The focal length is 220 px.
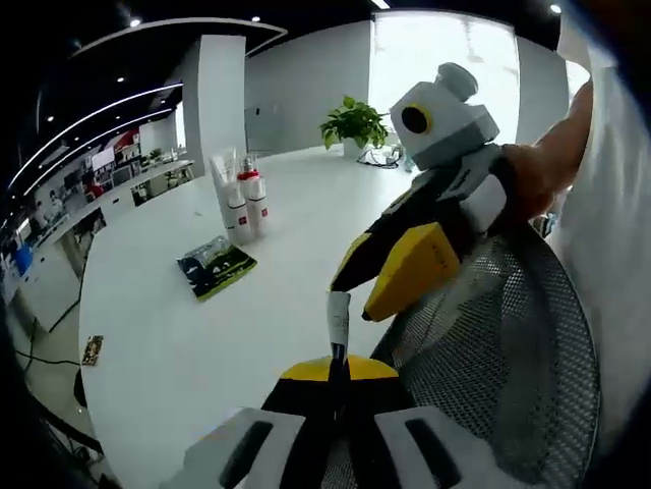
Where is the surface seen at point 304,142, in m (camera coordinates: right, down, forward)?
(-0.430, -1.596, 2.667)

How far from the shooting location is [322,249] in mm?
378

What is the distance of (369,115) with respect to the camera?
960mm

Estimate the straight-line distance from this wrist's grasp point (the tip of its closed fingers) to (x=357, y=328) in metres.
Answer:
0.13

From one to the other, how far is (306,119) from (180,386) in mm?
3072

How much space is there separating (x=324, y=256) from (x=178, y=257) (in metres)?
0.30

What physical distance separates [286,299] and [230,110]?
284.8 centimetres

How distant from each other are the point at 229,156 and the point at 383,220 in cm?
32.9

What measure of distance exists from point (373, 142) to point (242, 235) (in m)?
0.96

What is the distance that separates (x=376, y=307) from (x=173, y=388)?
0.25 m

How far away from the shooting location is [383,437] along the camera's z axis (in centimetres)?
4.4

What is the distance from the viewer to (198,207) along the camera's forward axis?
0.56m

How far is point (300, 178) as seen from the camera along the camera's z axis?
751 mm

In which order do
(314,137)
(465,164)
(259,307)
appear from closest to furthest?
(465,164) → (259,307) → (314,137)

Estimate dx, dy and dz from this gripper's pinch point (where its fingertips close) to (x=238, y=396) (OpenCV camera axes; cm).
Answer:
(-9.6, 9.0, 4.4)

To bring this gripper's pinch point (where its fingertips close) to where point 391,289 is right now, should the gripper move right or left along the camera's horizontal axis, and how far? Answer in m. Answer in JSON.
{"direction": "right", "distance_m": 0.027}

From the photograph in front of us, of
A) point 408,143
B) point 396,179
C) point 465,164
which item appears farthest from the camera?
point 396,179

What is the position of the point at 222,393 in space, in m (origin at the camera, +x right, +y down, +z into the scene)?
(-0.118, 0.141, 0.167)

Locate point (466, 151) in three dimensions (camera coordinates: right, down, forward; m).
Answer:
(0.093, -0.075, 0.119)

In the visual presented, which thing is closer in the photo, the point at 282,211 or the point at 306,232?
the point at 306,232

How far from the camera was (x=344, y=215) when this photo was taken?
0.49 metres

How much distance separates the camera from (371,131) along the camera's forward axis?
0.98 metres

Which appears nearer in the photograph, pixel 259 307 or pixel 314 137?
pixel 259 307

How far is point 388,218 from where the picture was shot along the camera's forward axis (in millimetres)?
139

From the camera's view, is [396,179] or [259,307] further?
[396,179]

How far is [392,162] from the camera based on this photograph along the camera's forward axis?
3.251 feet

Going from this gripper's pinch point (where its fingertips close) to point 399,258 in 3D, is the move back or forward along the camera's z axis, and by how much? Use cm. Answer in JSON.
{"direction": "back", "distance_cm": 2.8}
